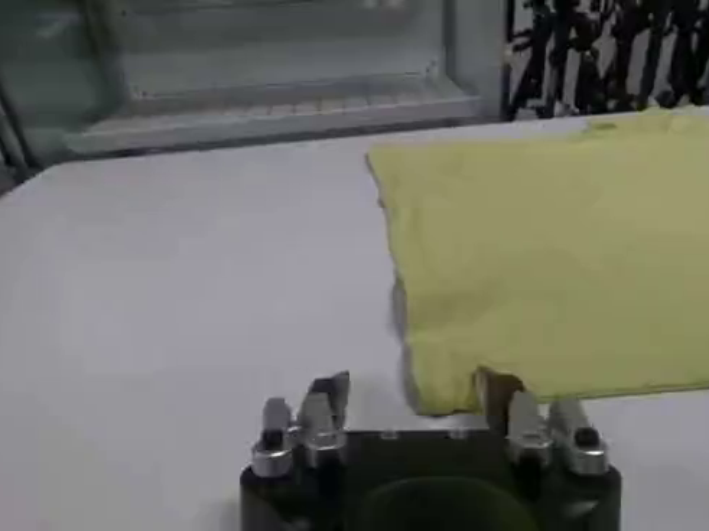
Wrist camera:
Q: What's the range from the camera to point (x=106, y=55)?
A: 128.3 centimetres
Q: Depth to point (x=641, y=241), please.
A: 32.7 centimetres
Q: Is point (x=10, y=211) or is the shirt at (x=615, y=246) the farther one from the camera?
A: point (x=10, y=211)
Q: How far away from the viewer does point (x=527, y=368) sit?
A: 23.2 centimetres
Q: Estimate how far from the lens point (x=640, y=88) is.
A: 120.1 centimetres
